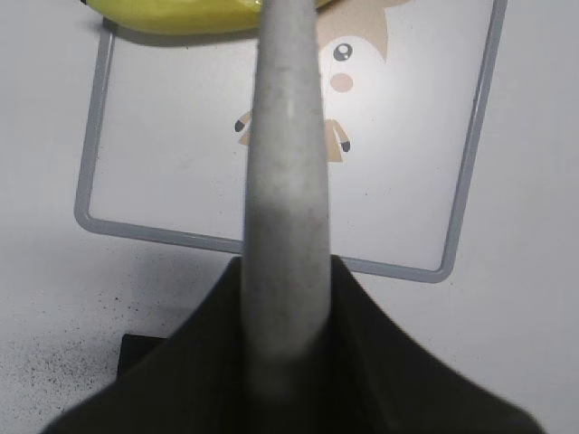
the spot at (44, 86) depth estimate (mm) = 245
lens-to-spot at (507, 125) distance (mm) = 266
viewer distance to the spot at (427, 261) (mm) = 266
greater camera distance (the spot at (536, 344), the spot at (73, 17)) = spot at (536, 344)
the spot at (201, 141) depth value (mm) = 249
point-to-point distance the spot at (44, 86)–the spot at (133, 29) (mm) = 63
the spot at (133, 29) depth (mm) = 227
